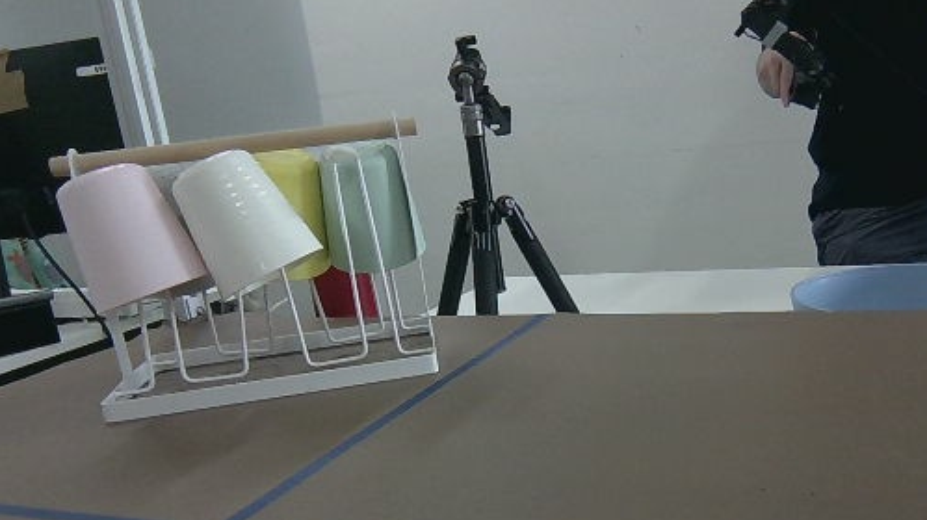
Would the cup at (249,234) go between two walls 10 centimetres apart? Yep.
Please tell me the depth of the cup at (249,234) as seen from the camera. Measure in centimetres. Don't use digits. Fifty-six centimetres.
